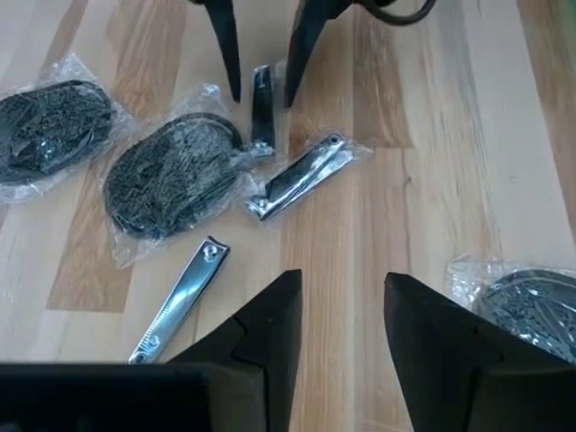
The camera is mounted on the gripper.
Question: Identify the one closer to the camera: the spot at (117,155) or the spot at (88,289).
Answer: The spot at (88,289), I think.

Question: Of the two, the spot at (141,210) and the spot at (425,51), which is closest to the camera?
Answer: The spot at (141,210), I think.

Question: Could you estimate how far the spot at (545,149) is from the camera?
Answer: I'd estimate 25.0 cm.

